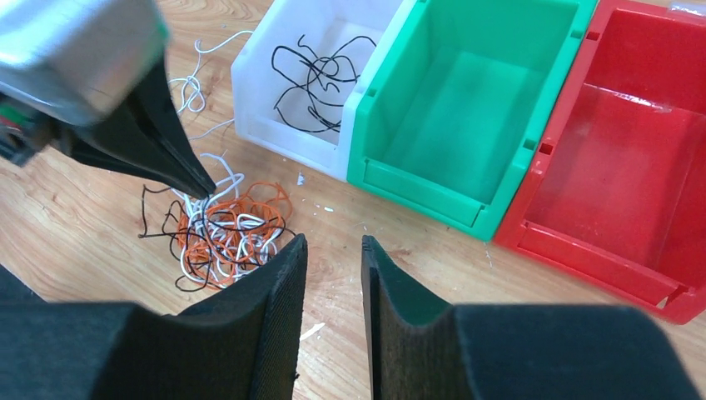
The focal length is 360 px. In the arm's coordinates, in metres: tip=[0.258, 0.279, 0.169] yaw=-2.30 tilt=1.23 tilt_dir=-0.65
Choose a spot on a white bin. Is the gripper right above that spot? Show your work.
White bin: pixel (331, 21)
Spot straight below the gripper: (384, 287)
Offset right in the picture ≈ -0.044 m
Offset up in the picture ≈ 0.276 m
Picture right, in the arm's axes = (cos(yaw), sin(yaw)) = (cos(-2.30), sin(-2.30)) = (-0.666, -0.746)
Picture up, in the arm's axes = (-sin(yaw), cos(yaw)) = (0.746, -0.666)
Move = offset right × picture right + offset up × picture up = -0.044 × (-0.666, -0.746) + 0.276 × (0.746, -0.666) = (0.235, -0.151) m
New position = tip + move = (0.258, 0.279) + (0.235, -0.151) = (0.493, 0.128) m
Length of the move = √(0.235² + (-0.151)²) = 0.279 m
Lined up (within 0.02 m)? 0.279 ≥ 0.02, so no
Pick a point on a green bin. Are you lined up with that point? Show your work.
Green bin: pixel (454, 110)
Spot straight below the gripper: (384, 287)
Offset right in the picture ≈ 0.071 m
Offset up in the picture ≈ 0.155 m
Picture right, in the arm's axes = (cos(yaw), sin(yaw)) = (cos(-2.30), sin(-2.30)) = (-0.666, -0.746)
Picture up, in the arm's axes = (-sin(yaw), cos(yaw)) = (0.746, -0.666)
Move = offset right × picture right + offset up × picture up = 0.071 × (-0.666, -0.746) + 0.155 × (0.746, -0.666) = (0.068, -0.156) m
New position = tip + move = (0.258, 0.279) + (0.068, -0.156) = (0.326, 0.123) m
Length of the move = √(0.068² + (-0.156)²) = 0.170 m
Lined up (within 0.02 m)? 0.170 ≥ 0.02, so no
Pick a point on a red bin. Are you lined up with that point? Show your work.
Red bin: pixel (606, 214)
Spot straight below the gripper: (384, 287)
Offset right in the picture ≈ 0.173 m
Offset up in the picture ≈ 0.049 m
Picture right, in the arm's axes = (cos(yaw), sin(yaw)) = (cos(-2.30), sin(-2.30)) = (-0.666, -0.746)
Picture up, in the arm's axes = (-sin(yaw), cos(yaw)) = (0.746, -0.666)
Move = offset right × picture right + offset up × picture up = 0.173 × (-0.666, -0.746) + 0.049 × (0.746, -0.666) = (-0.079, -0.162) m
New position = tip + move = (0.258, 0.279) + (-0.079, -0.162) = (0.179, 0.117) m
Length of the move = √((-0.079)² + (-0.162)²) = 0.180 m
Lined up (within 0.02 m)? 0.180 ≥ 0.02, so no
